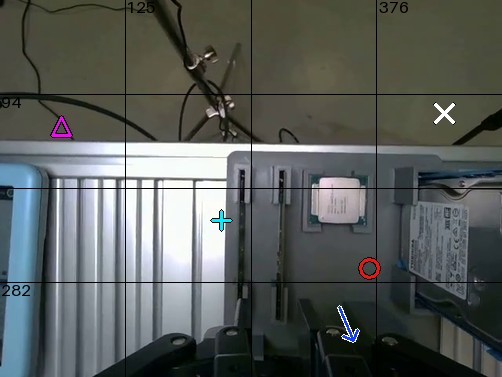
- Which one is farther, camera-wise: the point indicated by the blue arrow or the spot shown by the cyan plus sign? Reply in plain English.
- The spot shown by the cyan plus sign is further.
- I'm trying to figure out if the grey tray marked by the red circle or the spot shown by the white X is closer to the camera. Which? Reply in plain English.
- The closer one is the grey tray marked by the red circle.
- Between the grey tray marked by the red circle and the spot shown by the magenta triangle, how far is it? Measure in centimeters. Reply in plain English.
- ~126.1 cm
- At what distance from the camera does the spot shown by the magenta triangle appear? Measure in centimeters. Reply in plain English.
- 117.6 cm or so.
